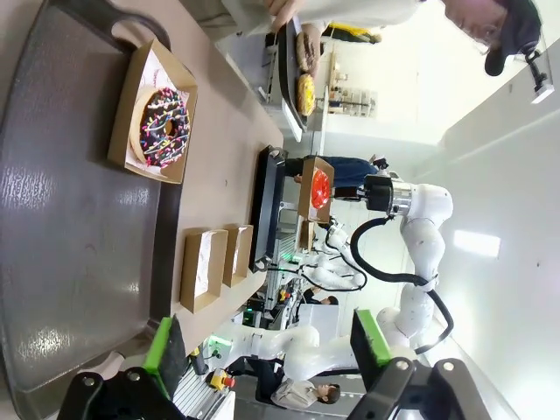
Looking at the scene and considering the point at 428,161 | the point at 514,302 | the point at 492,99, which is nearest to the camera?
the point at 514,302

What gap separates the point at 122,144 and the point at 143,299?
0.231 meters

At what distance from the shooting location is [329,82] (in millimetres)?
4252

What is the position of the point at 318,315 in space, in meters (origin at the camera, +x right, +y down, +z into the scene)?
(0.385, 0.875, 2.698)

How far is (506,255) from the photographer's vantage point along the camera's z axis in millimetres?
2313

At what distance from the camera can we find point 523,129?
2083 mm

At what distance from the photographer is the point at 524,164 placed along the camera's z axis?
6.835ft

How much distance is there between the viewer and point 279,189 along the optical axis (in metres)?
1.155

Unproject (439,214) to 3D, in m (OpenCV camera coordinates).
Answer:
(0.388, -0.004, 0.678)

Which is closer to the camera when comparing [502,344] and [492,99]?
[502,344]

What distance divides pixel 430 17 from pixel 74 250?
474.5 centimetres

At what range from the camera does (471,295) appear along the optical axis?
2.884 m

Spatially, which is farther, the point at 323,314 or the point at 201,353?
the point at 323,314

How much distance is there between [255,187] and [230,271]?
1.024 feet

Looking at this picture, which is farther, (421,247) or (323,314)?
(323,314)

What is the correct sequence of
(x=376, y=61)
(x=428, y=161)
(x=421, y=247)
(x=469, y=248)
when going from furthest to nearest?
(x=428, y=161) → (x=376, y=61) → (x=469, y=248) → (x=421, y=247)

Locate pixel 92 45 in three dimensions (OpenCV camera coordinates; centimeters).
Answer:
(-18.1, -16.9, 24.7)

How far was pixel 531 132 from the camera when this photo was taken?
6.407 feet

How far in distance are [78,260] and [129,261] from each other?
9.7 cm

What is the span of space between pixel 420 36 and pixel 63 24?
4.687m

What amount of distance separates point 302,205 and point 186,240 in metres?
0.304

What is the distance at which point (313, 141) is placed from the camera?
4.229 metres

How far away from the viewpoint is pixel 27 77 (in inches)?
7.13
